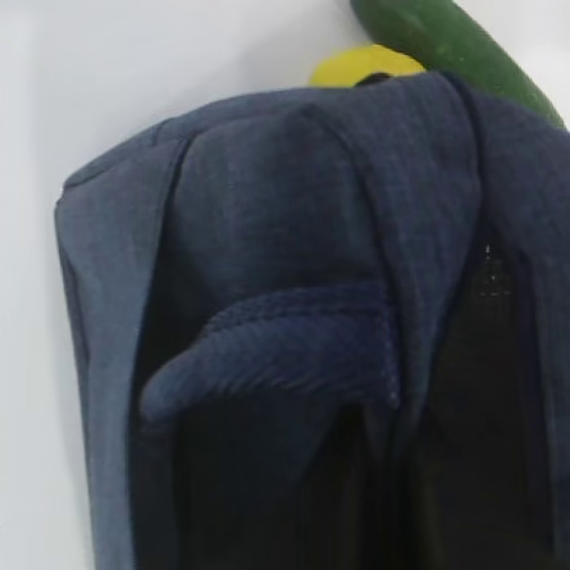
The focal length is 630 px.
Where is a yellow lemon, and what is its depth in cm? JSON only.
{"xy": [365, 64], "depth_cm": 30.4}
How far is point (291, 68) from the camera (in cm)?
29.7
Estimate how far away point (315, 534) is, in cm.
7.6
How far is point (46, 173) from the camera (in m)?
0.247
